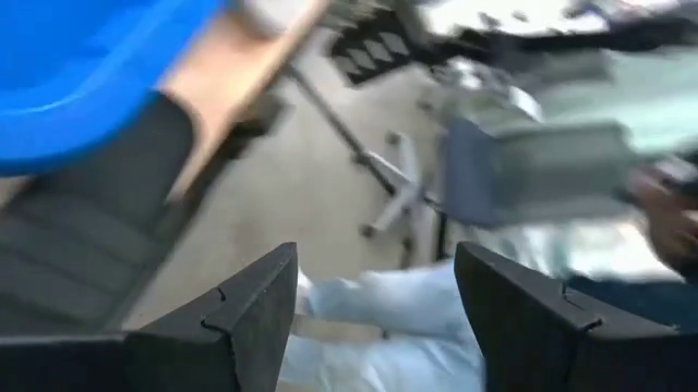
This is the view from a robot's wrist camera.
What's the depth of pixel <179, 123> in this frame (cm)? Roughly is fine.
31 centimeters
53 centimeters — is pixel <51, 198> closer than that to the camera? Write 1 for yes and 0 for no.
1
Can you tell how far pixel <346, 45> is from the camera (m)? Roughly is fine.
0.77 meters
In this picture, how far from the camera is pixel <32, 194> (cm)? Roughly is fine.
24 centimeters
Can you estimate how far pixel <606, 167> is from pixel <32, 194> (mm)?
1700 millimeters
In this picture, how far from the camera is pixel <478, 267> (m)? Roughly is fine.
0.09 meters
